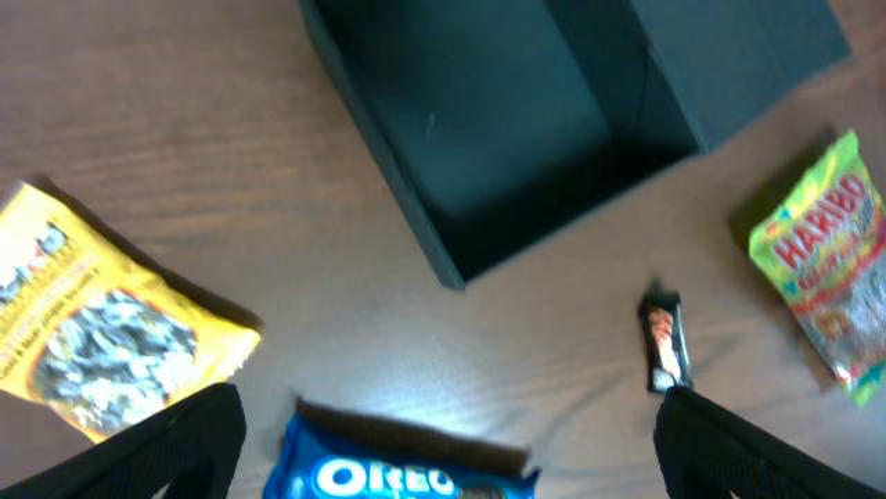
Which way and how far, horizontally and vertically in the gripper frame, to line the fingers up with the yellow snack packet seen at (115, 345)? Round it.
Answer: Left by 20 cm; down by 10 cm.
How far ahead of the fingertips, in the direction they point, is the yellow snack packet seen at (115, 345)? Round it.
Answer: 15 cm.
